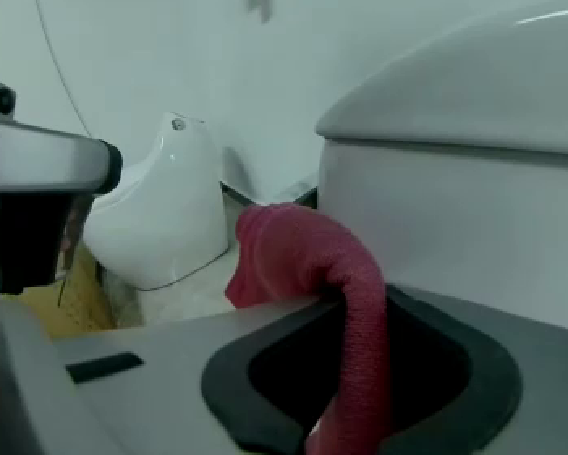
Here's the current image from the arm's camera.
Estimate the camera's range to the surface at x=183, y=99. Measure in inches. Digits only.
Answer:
51.7
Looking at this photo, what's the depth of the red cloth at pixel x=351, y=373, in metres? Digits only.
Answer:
0.098
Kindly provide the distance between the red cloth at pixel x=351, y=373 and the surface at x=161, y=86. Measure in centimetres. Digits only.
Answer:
157.1
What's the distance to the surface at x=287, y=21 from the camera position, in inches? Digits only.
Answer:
18.2
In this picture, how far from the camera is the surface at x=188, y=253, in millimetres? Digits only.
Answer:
1029
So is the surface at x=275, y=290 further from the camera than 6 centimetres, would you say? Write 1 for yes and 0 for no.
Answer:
1
